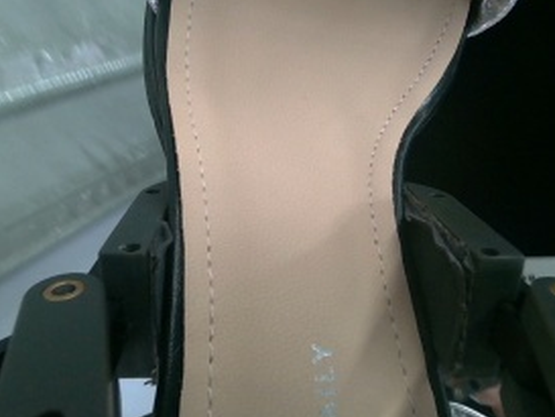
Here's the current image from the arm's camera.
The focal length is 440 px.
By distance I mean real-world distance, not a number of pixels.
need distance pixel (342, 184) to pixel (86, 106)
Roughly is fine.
35 cm
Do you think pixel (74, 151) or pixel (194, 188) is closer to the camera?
pixel (194, 188)
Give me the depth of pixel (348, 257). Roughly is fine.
9 cm
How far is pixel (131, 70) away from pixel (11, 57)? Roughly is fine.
11 cm
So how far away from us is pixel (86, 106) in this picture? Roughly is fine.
39 cm
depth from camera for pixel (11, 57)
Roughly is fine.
36 cm
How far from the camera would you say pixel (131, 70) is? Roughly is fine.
44 cm
